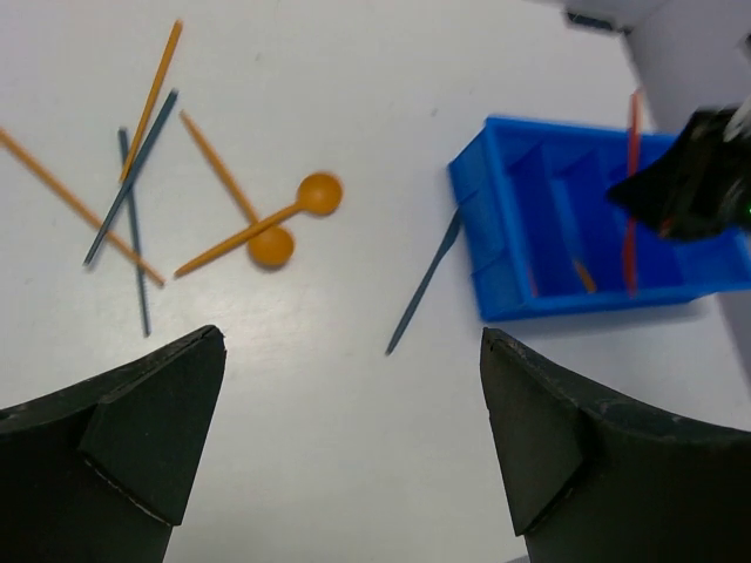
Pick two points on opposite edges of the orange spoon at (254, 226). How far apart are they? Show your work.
Physical size ≈ 15.0 cm
Opposite edges: (200, 254), (340, 184)
Size in the image = √((340 − 200)² + (254 − 184)²) = 157 px
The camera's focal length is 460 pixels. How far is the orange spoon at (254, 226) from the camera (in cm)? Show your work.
Depth = focal length × physical size ÷ size in the image = 460 × 15.0 ÷ 157 = 43.9 cm
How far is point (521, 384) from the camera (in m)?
0.107
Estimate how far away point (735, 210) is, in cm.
32.3
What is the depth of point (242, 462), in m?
0.369
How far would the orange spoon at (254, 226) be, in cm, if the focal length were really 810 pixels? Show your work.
Depth = focal length × physical size ÷ size in the image = 810 × 15.0 ÷ 157 = 77.4 cm
